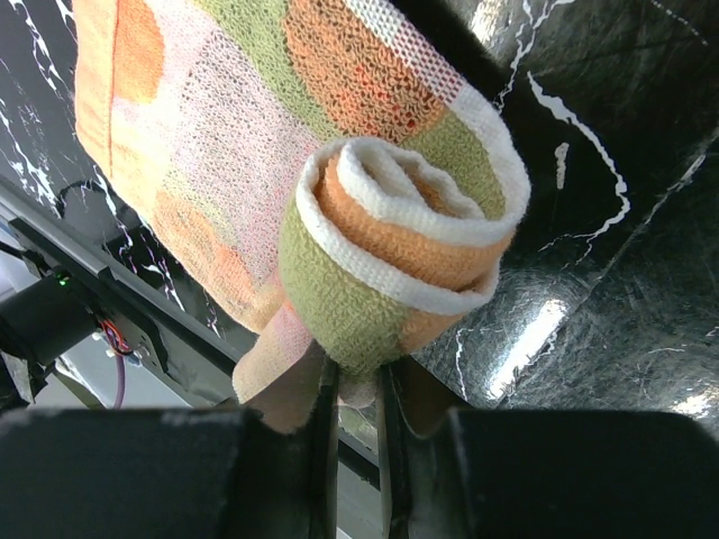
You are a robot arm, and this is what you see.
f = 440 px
* **the orange patterned towel near (220, 106) forward separation from the gripper tips along the gripper's pointing direction (mm):** 41
* **the orange patterned towel near (220, 106) left-right relation to gripper:** left
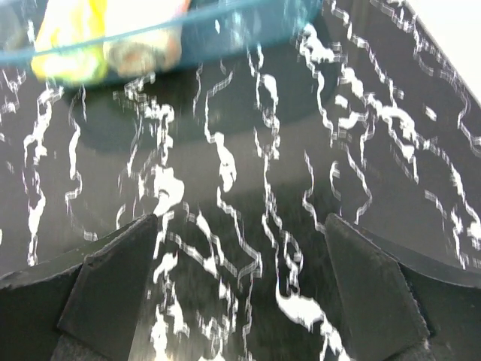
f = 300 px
* **the towel near (136, 56) forward separation from the gripper tips along the gripper's pointing direction (mm):** 176
* **the towel near (136, 56) left-right relation to gripper:** left
